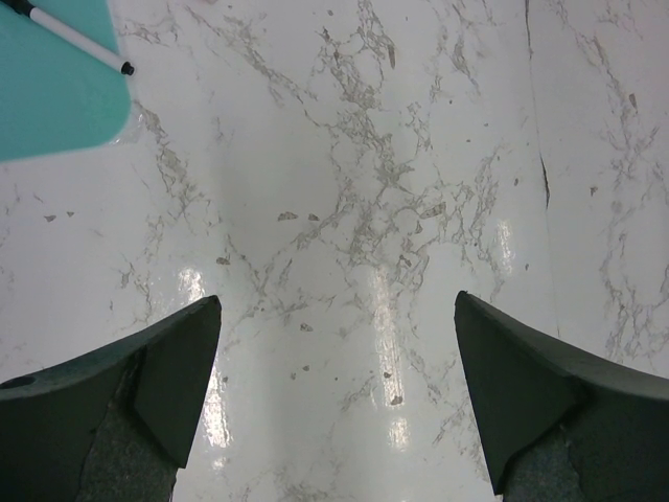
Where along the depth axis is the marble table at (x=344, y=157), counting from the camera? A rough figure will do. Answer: 34 cm.
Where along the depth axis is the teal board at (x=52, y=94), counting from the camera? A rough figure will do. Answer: 29 cm.
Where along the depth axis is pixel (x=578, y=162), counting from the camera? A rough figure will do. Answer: 39 cm.
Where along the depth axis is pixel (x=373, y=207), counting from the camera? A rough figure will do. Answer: 35 cm.
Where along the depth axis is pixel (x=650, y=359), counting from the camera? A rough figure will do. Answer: 41 cm.
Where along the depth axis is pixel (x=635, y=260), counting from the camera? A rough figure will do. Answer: 41 cm.
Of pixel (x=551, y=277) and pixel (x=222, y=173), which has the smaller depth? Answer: Pixel (x=222, y=173).
